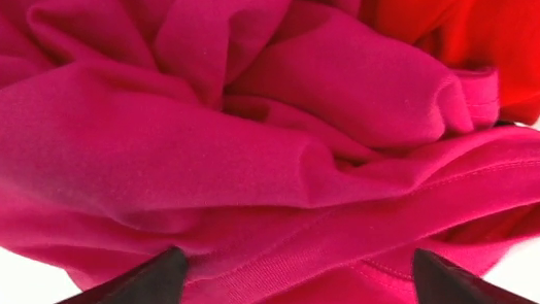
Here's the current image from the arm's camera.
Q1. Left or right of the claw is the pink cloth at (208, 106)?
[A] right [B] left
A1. B

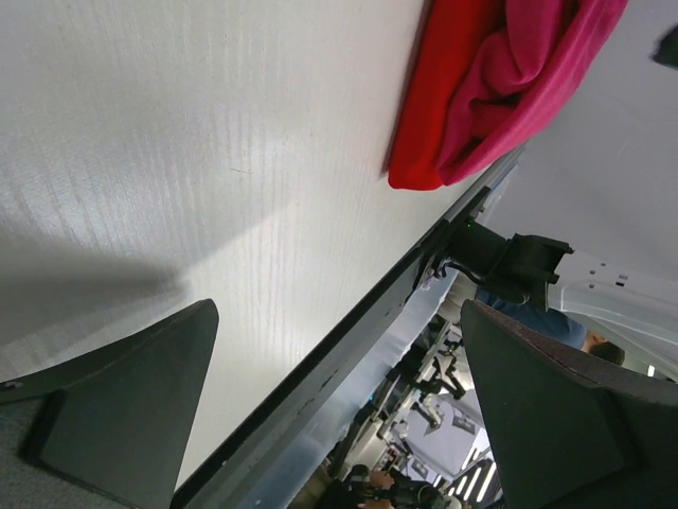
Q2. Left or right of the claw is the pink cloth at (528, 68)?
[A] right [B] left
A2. A

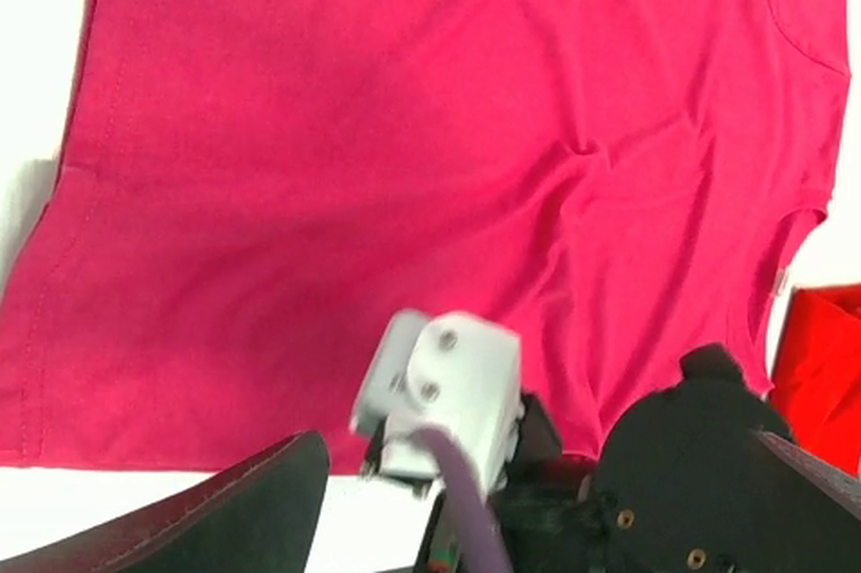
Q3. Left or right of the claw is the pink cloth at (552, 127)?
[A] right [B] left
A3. A

